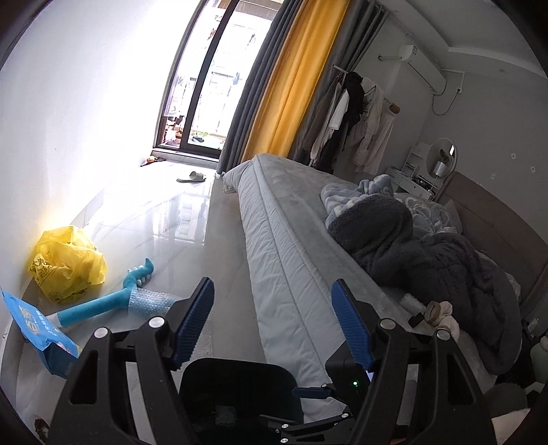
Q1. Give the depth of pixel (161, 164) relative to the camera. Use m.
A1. I'd estimate 1.684 m.

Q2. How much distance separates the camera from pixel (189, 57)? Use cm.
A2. 145.8 cm from the camera.

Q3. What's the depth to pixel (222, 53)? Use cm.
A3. 151.9 cm or so.

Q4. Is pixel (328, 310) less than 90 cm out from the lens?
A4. Yep.

